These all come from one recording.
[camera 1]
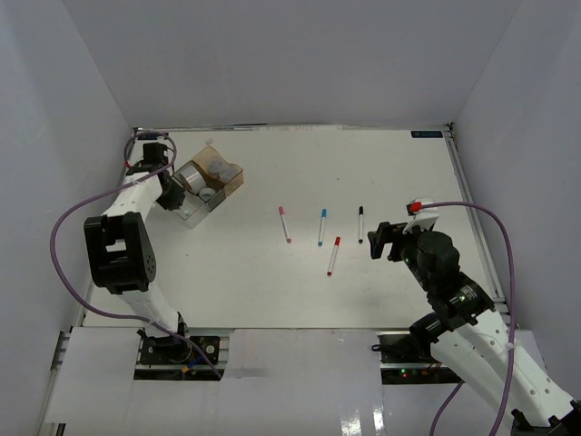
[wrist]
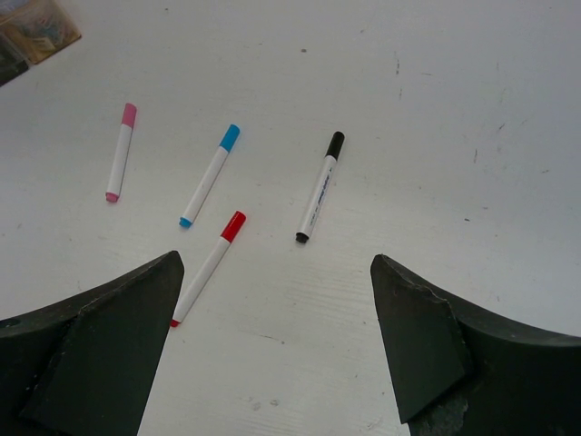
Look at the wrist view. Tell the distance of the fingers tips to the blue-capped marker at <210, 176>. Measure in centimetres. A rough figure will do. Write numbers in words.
twenty-four centimetres
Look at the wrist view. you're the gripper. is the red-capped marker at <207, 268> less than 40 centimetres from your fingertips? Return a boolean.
true
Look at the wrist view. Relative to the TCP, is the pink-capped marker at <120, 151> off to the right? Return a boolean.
false
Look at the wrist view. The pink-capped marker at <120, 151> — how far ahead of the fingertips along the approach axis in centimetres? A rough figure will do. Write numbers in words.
twenty-three centimetres
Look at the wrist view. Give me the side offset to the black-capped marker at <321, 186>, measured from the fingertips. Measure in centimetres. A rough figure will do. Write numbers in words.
right by three centimetres
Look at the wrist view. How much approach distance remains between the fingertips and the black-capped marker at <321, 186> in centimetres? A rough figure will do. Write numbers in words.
seventeen centimetres
